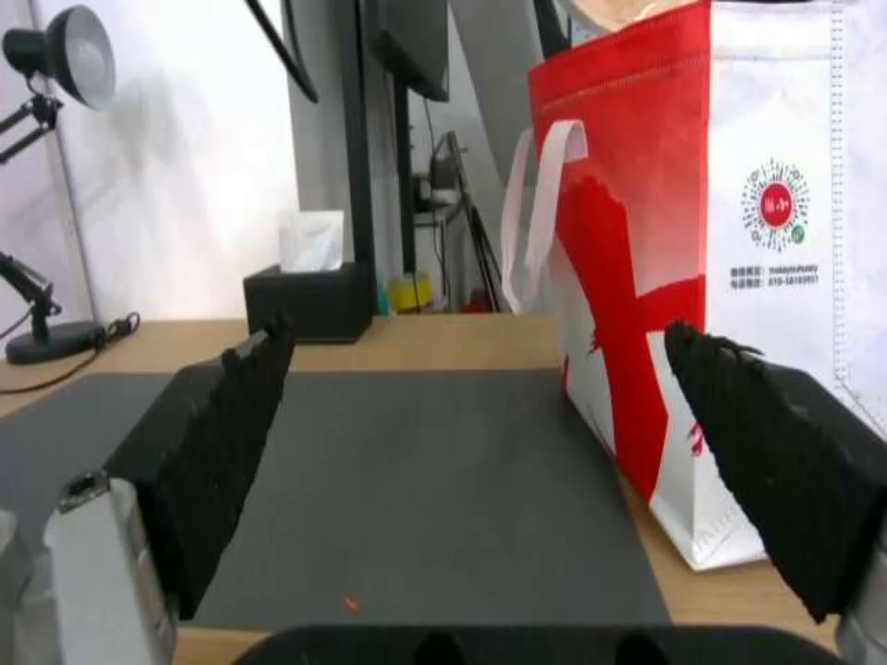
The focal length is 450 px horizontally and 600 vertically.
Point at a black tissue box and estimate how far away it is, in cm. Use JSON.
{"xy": [331, 306], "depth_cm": 77.6}
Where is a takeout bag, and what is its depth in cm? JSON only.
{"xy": [710, 135], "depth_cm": 28.9}
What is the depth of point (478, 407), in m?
0.554
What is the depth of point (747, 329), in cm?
29.8
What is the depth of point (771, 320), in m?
0.297
